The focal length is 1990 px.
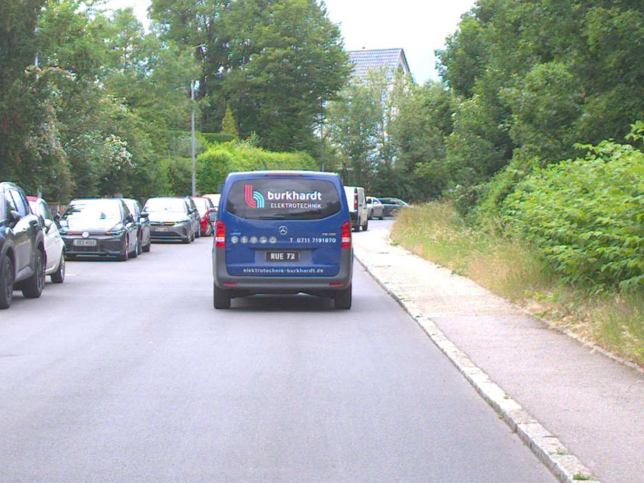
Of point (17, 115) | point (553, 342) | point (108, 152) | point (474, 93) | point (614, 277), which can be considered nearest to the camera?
point (553, 342)

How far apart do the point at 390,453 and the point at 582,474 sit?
1671 mm

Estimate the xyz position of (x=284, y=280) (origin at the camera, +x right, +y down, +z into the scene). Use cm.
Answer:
(-48, 50, 2544)

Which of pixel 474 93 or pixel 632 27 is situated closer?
pixel 632 27

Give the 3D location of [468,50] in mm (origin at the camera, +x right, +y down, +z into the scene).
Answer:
(5209, -6738, 70659)

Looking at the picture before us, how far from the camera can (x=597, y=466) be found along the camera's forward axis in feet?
36.4

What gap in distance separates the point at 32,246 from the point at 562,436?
15617 mm

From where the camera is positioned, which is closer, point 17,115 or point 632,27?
point 632,27

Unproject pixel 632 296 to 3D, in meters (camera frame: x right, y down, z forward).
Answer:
(3.14, 0.56, 20.28)

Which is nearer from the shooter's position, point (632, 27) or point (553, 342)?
point (553, 342)

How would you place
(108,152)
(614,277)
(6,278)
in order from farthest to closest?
(108,152), (6,278), (614,277)

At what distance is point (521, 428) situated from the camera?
13432 mm

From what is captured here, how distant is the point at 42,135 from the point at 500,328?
93.0 feet

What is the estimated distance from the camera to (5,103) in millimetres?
49672

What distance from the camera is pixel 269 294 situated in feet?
84.7

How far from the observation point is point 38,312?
26.2 meters

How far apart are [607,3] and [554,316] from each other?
16.8 metres

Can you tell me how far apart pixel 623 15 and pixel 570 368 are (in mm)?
18861

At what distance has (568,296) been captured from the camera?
2382 cm

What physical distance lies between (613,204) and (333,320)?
15.9ft

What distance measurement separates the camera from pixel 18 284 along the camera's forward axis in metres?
26.4

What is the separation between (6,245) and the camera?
26269 mm

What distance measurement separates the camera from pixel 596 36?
127 ft
